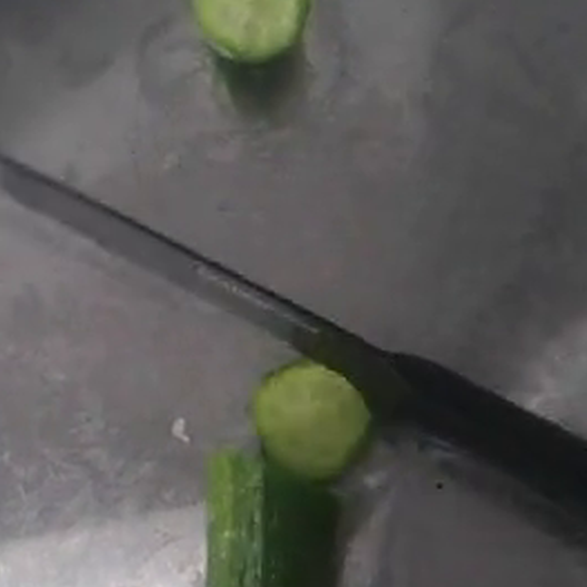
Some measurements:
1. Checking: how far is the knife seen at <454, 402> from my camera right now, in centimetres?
~21.8 cm
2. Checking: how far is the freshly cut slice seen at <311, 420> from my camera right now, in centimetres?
~20.4 cm
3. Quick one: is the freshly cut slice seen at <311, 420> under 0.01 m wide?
no
